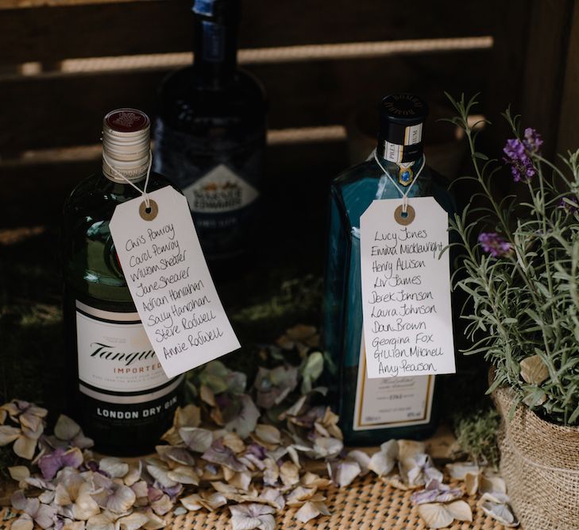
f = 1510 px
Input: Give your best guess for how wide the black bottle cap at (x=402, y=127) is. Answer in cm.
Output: 2.9 centimetres
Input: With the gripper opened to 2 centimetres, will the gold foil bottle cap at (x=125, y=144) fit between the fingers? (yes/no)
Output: no
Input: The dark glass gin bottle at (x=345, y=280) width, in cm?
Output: 10.6 centimetres
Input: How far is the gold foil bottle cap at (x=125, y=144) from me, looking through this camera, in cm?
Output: 101.4 centimetres
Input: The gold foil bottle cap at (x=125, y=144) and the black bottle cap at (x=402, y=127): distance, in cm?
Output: 18.7 centimetres
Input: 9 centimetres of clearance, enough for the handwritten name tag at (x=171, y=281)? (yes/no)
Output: yes
